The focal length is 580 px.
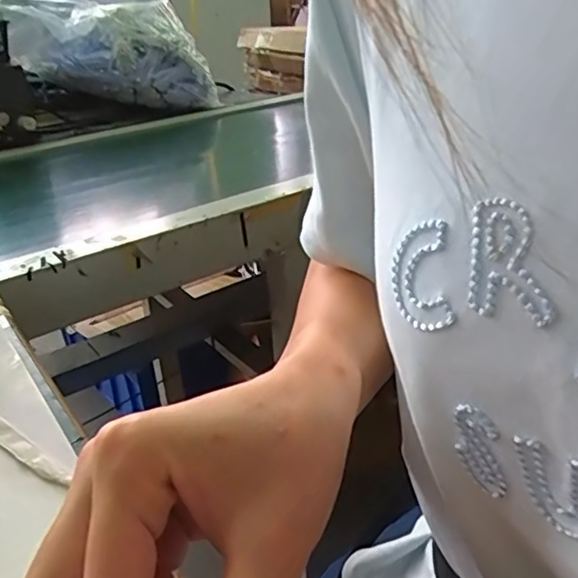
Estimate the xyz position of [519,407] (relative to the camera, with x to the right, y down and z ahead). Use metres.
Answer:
(0.063, 0.032, 0.160)

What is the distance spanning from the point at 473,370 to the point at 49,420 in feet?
0.735

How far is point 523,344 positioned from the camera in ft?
0.509

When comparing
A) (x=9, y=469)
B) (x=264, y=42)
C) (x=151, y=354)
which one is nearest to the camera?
(x=9, y=469)

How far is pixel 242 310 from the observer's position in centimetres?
89.2

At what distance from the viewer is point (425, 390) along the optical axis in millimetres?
185

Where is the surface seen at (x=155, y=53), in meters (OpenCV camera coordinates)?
(-0.234, -0.413, 1.012)

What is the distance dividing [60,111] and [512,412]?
1166 millimetres

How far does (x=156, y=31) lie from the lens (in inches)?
40.55

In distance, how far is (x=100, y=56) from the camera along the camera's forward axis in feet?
3.258

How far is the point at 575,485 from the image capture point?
155 mm

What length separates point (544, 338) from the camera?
0.152 metres

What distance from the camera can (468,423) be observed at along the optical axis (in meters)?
0.178

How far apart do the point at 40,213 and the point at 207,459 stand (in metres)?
0.842

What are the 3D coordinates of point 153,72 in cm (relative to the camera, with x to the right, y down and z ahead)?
(-23.6, -37.7, 100.3)

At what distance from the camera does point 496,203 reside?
161mm

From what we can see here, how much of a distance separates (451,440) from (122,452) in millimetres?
101

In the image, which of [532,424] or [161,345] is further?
[161,345]

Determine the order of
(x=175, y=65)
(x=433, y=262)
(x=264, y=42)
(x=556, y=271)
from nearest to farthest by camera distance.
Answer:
(x=556, y=271) < (x=433, y=262) < (x=175, y=65) < (x=264, y=42)

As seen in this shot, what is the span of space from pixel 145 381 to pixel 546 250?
722 mm

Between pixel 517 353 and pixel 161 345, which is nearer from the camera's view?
pixel 517 353

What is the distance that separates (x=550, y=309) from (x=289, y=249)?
0.480 m

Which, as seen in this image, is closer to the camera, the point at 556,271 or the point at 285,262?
the point at 556,271
